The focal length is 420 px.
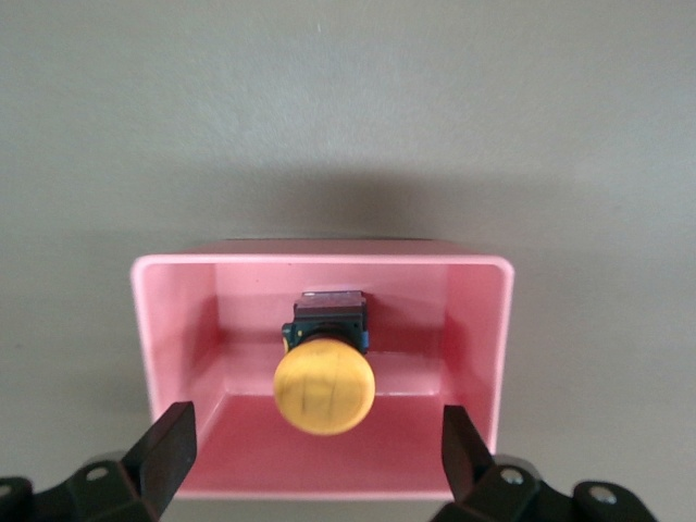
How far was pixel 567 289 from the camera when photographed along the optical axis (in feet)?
0.78

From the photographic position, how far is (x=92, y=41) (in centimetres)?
20.6

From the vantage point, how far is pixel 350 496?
190 mm

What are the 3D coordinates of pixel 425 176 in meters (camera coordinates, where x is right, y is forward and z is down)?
(0.040, 0.222, -0.045)

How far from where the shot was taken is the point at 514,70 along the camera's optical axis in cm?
21.1

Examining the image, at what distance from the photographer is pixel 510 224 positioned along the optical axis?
9.02 inches

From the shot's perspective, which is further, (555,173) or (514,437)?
(514,437)

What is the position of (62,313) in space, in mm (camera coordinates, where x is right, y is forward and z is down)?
(-165, 238, 29)

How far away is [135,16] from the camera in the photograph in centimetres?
20.3

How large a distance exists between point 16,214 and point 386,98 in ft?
0.68

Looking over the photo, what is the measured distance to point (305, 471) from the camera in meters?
0.20

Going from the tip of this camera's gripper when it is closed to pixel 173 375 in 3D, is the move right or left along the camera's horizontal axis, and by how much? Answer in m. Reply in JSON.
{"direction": "left", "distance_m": 0.066}

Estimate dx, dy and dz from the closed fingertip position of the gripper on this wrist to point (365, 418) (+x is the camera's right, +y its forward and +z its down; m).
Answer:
(0.019, 0.073, 0.028)

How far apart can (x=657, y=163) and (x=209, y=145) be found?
237 millimetres

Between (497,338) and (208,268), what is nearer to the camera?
(497,338)

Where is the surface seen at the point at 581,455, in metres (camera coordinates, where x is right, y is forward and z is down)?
(0.146, 0.264, 0.122)

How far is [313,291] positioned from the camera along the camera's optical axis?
0.24 meters

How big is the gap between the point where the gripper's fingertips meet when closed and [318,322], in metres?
0.04

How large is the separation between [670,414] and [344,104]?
0.27 meters

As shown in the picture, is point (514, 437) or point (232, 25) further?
point (514, 437)

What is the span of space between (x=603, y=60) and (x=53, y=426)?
37.2 cm

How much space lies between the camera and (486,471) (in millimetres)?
111

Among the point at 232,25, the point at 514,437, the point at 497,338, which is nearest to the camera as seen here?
the point at 497,338

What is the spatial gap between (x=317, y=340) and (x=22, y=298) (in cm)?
18.6

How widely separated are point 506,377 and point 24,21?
31.7 centimetres

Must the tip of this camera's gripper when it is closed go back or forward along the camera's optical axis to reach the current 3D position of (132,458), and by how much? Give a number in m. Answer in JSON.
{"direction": "back", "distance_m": 0.050}

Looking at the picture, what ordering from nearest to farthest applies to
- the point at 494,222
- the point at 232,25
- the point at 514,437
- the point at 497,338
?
the point at 497,338, the point at 232,25, the point at 494,222, the point at 514,437
